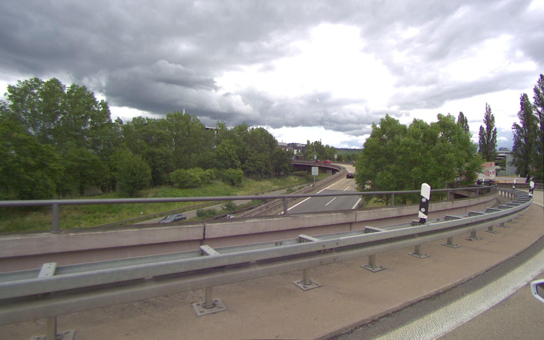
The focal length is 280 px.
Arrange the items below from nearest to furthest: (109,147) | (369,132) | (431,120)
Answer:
(431,120)
(369,132)
(109,147)

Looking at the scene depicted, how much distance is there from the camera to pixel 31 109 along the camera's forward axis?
174 ft

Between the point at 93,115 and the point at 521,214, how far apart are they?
66631 millimetres

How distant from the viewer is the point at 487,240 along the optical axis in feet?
20.4

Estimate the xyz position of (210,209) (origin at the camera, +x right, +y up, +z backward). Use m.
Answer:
(-9.54, -5.36, -41.72)

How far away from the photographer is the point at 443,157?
16401mm

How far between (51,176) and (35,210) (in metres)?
6.48

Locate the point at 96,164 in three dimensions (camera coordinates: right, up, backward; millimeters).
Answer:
(-34308, 1422, -53858)

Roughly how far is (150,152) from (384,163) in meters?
57.9

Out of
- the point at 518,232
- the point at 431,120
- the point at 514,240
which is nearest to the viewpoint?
the point at 514,240

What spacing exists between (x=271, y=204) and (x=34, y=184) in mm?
29528

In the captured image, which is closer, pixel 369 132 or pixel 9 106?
pixel 369 132

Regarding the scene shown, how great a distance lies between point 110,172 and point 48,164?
70.3 ft

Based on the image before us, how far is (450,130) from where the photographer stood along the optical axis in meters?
18.2

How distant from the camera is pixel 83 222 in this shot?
37727mm

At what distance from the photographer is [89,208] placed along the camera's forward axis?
4347cm

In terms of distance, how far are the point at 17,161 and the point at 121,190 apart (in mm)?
26379

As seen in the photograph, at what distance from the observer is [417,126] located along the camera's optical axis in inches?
715

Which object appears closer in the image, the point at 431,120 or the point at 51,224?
the point at 431,120

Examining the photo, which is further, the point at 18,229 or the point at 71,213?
the point at 71,213

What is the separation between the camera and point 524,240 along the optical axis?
6524 millimetres

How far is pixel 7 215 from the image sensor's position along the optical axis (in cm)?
3619

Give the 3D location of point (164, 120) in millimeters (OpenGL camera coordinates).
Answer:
(-30928, 13976, -78651)
